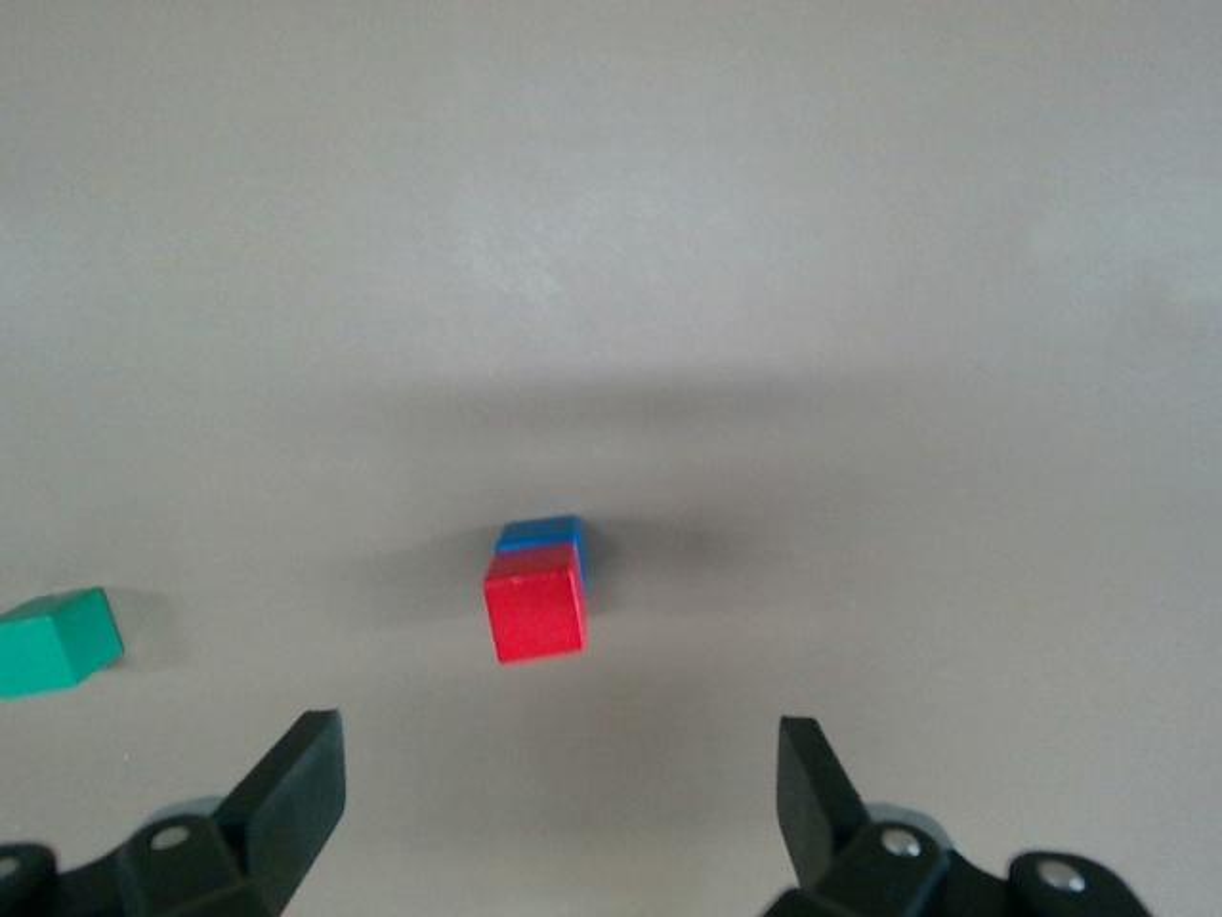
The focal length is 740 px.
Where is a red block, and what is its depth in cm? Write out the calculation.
Pixel: (531, 587)
Endpoints: (527, 551), (544, 656)
Size in the image = √((544 − 527)² + (656 − 551)²) = 106 px
Actual size ≈ 6.1 cm
Depth = focal length × actual size / size in the image = 740 × 6.1 / 106 = 42.6 cm
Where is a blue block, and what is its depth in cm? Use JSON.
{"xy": [558, 530], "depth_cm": 46.2}
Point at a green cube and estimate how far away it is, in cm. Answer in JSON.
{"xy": [58, 639], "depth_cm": 44.5}
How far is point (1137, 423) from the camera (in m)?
0.484
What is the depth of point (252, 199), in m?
0.444
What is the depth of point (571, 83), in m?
0.435
